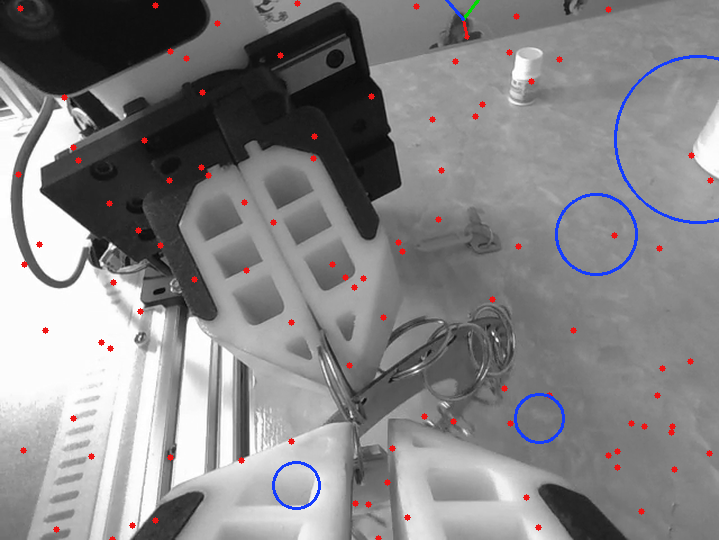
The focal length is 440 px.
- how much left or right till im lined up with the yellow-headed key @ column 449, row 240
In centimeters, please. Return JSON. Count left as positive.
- {"left_cm": -7.0}
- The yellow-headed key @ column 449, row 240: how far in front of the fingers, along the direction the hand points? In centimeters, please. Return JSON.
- {"result_cm": 27.1}
